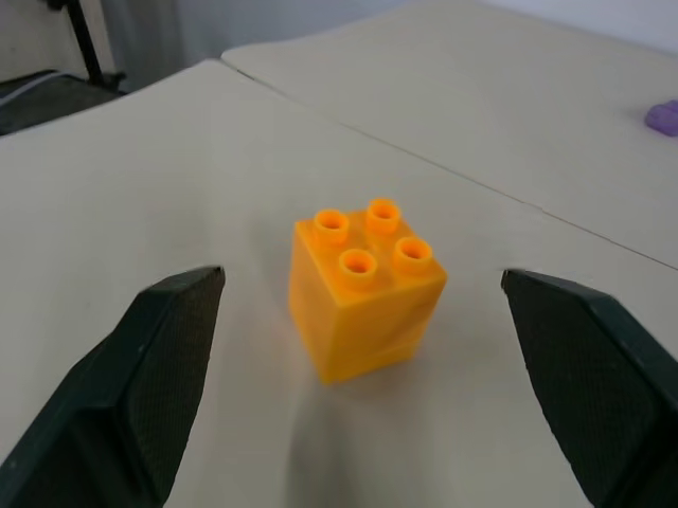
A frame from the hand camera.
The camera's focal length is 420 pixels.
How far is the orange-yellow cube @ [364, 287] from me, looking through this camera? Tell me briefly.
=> It's 10.5 cm away.
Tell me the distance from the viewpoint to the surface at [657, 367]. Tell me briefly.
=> Around 6.0 cm.
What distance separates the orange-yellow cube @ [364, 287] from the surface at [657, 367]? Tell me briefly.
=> Looks like 6.1 cm.
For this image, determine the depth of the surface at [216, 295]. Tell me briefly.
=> 9.6 cm or so.
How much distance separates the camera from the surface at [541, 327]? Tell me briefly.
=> Close to 8.4 cm.
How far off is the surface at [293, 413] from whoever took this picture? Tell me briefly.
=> Approximately 11.4 cm.
